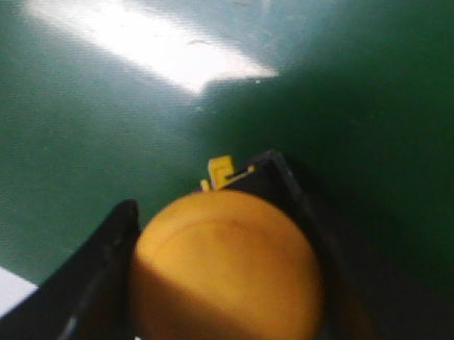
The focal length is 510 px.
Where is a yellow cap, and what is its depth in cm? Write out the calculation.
Position in the image: (224, 285)
Opposite edges: (130, 275), (320, 275)
Size in pixels = 320 - 130 = 190 px
True size ~ 3.4 cm
Distance = focal length * true size / size in pixels = 510 * 3.4 / 190 = 9.1 cm
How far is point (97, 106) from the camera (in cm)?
17.5
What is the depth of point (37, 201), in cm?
17.7
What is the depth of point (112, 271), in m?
0.085
